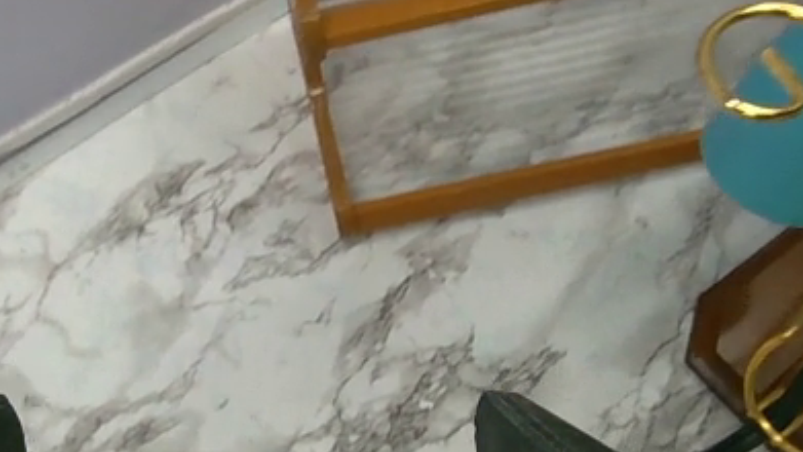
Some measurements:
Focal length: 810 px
<question>Left or right: which way must the jaws travel to line up with the wooden rack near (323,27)?
[1] right
[2] left</question>
<answer>1</answer>
<question>would 0.1 meters of forward travel leave the gripper short of the wooden rack
[1] Yes
[2] No</question>
<answer>1</answer>
